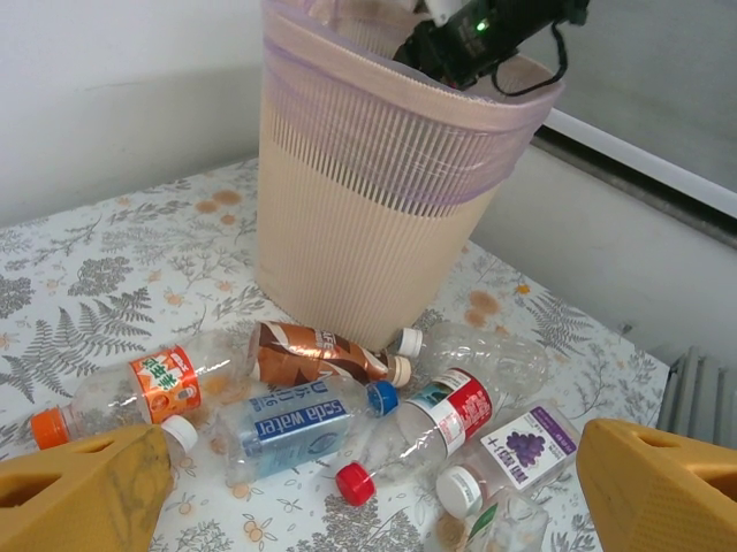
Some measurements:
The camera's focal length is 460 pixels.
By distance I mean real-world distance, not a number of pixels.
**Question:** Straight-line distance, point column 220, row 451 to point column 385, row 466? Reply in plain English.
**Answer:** Around 14.4 cm, point to point.

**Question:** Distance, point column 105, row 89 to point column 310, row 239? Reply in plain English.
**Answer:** ~36.3 cm

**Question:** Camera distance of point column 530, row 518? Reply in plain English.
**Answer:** I'd estimate 36.3 cm.

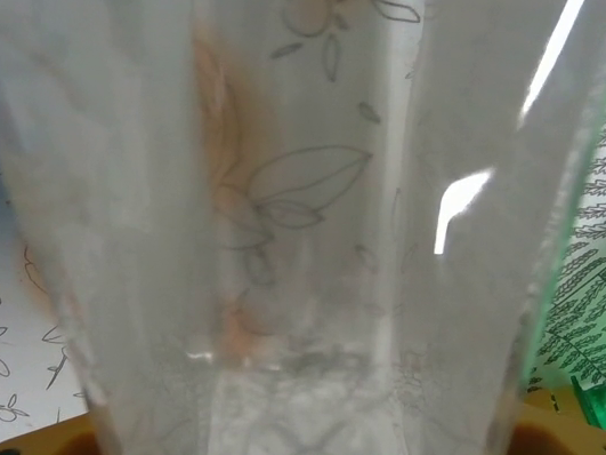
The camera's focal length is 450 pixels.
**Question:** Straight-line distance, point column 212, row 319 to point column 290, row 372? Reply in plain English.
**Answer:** Around 2.6 cm, point to point.

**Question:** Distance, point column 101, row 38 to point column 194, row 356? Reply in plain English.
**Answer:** ~7.9 cm

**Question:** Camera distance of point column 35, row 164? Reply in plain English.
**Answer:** I'd estimate 9.8 cm.

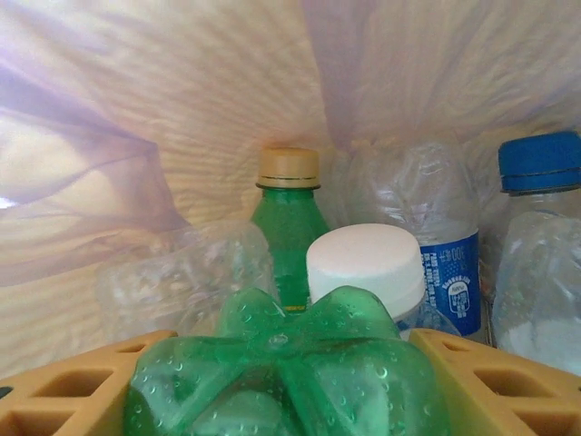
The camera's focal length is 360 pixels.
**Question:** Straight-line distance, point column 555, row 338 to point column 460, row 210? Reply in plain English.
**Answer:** Around 6.2 cm, point to point.

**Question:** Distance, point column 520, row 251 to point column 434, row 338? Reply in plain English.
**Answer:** ~4.9 cm

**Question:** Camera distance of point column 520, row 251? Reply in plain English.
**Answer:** I'd estimate 11.0 cm.

